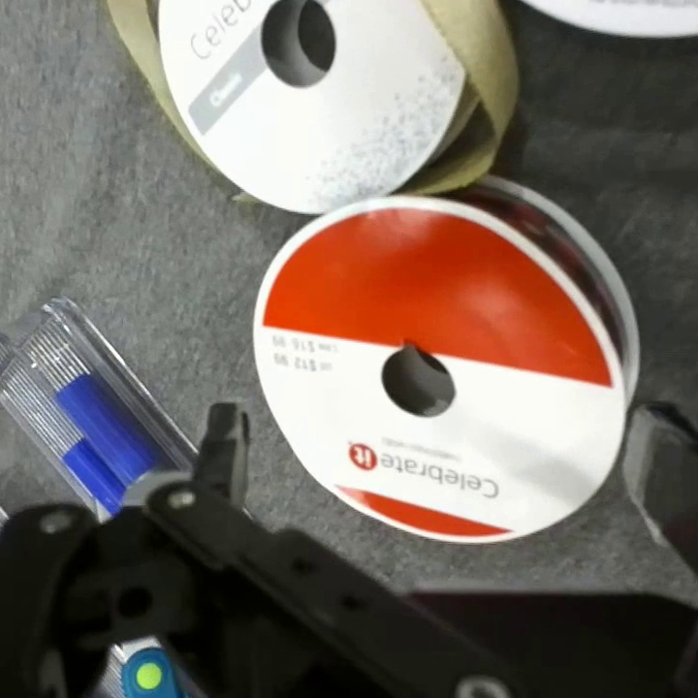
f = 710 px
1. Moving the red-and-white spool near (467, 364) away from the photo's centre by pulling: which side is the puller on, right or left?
right
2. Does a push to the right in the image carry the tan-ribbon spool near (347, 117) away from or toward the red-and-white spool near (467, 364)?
toward
